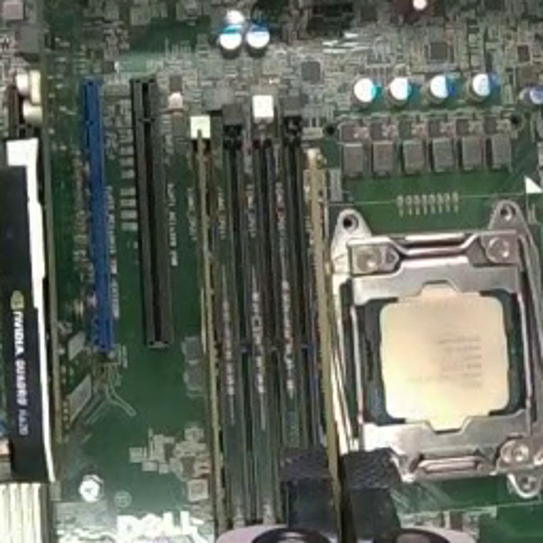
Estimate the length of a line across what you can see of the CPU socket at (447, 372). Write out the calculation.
True size ≈ 8.3 cm
Opposite edges: (438, 234), (455, 477)
Apparent size = √((455 − 438)² + (477 − 234)²) = 244 px
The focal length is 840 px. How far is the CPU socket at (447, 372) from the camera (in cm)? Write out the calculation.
Depth = focal length × true size ÷ apparent size = 840 × 8.3 ÷ 244 = 28.6 cm
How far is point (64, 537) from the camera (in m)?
0.278
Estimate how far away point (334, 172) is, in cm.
29.2
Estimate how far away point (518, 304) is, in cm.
28.9
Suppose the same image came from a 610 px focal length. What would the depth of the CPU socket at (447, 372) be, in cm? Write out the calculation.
Depth = focal length × true size ÷ apparent size = 610 × 8.3 ÷ 244 = 20.8 cm
